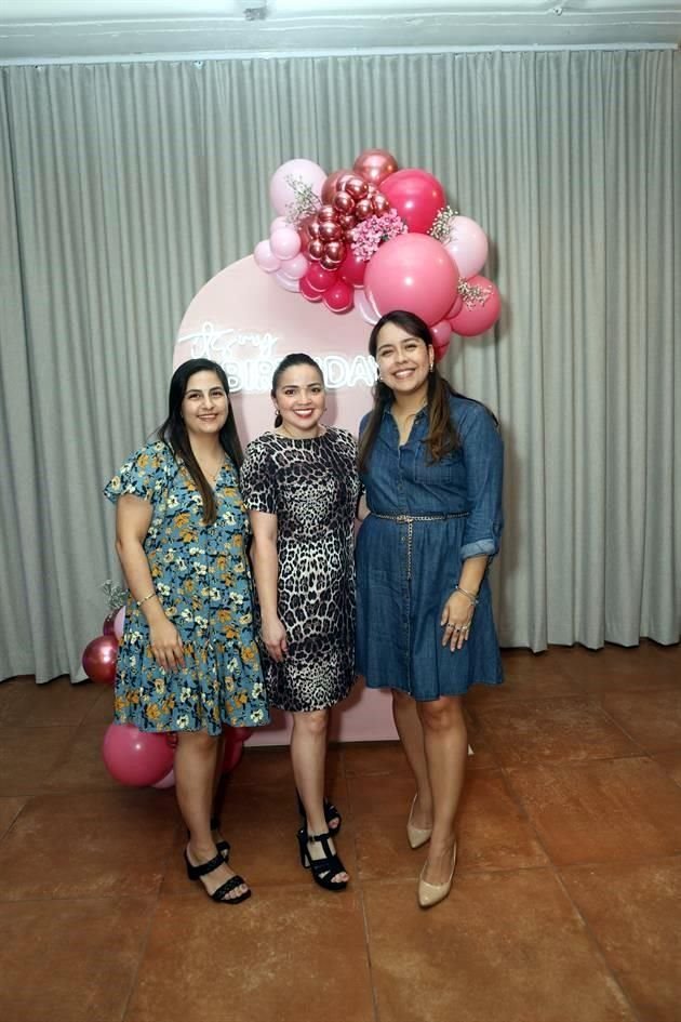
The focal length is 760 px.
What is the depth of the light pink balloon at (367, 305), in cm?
255.1
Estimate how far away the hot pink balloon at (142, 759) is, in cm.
232.0
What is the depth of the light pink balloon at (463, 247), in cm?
248.6
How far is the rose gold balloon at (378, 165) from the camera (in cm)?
255.3
